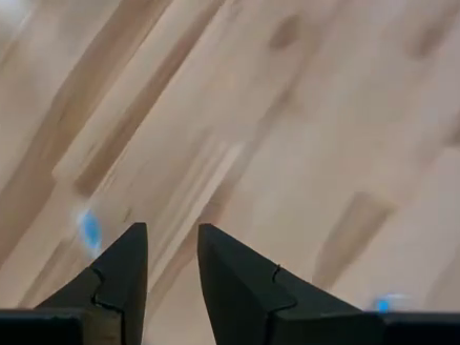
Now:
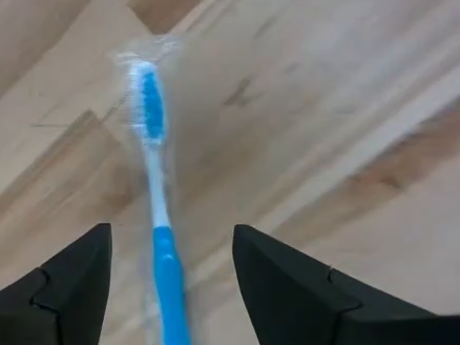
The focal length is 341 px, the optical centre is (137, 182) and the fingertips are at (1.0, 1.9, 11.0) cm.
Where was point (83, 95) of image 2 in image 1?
[57, 234]
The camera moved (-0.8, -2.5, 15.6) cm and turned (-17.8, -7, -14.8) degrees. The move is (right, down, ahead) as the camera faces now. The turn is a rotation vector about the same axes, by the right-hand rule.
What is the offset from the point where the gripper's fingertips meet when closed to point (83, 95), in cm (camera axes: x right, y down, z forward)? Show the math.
In image 1: (57, 234)
Lens distortion: small
Without the rotation = (57, 234) rotated by (17.8, 7, 14.8) degrees = (102, 112)
Disparity in x = 102 - 83 = 19 px
Pixels from centre = 102 - 137 = -35 px
Depth = (focal length × move right - pixels from centre × move ahead) / disparity = (341 × (-0.8) - (-35) × 15.6) / 19 = (-272.8 - (-546)) / 19 = 273.2 / 19 = 14.4 cm
Right of the camera = (x - centre x) × depth / focal length = (83 - 137) × 14.4 / 341 = -2.3 cm
Down from the camera = (y - centre y) × depth / focal length = (95 - 182) × 14.4 / 341 = -3.7 cm
Offset = (right, down, depth) - fingertips = (-2.3, -3.7, 14.4) - (1.0, 1.9, 11.0) = (-3.3, -5.6, 3.4) cm
Would closing now pinch that exact spot? no
